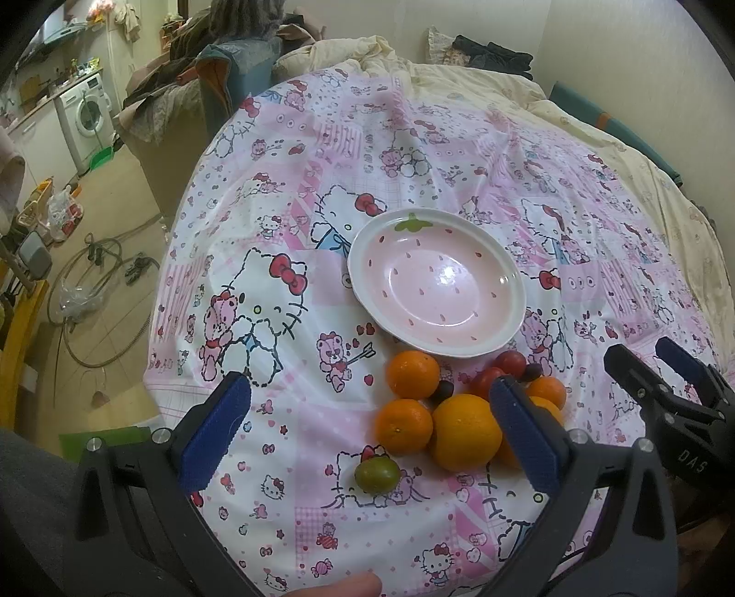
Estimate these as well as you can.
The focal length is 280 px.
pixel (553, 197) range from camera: 17 inches
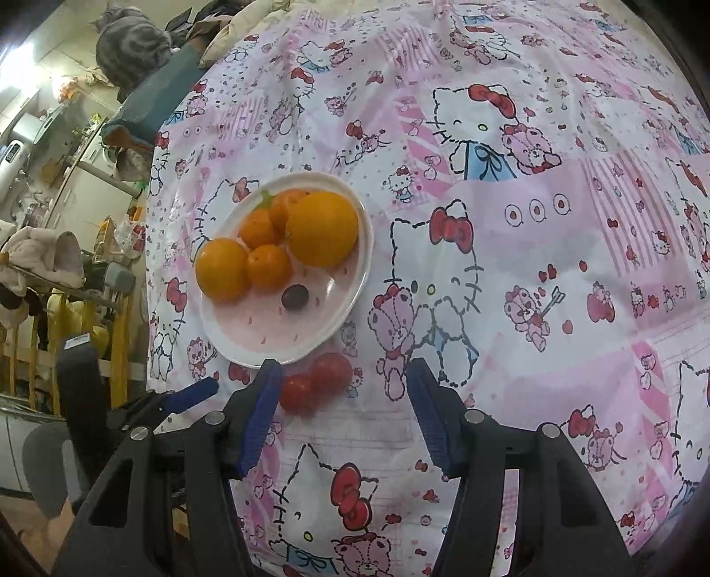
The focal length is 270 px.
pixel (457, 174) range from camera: 7 inches
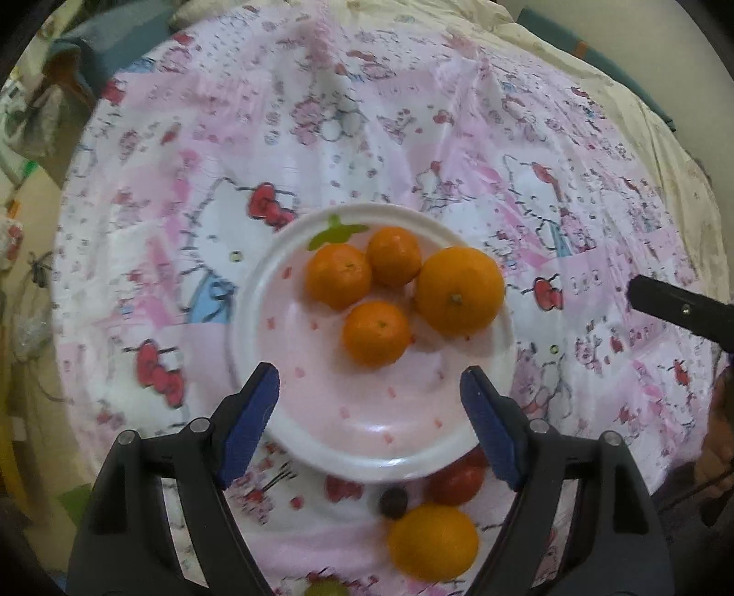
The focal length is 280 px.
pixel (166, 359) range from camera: 6 inches
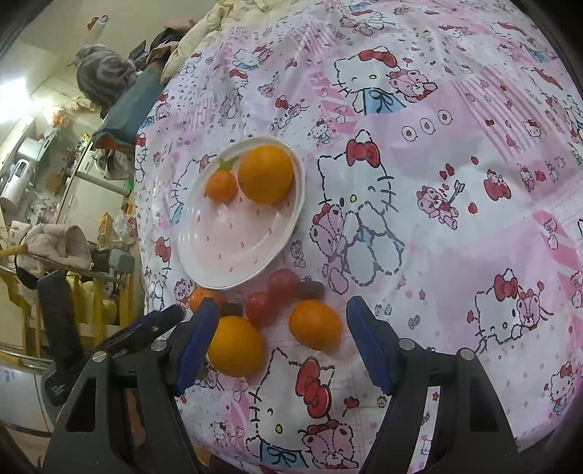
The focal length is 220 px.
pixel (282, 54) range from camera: 12 inches
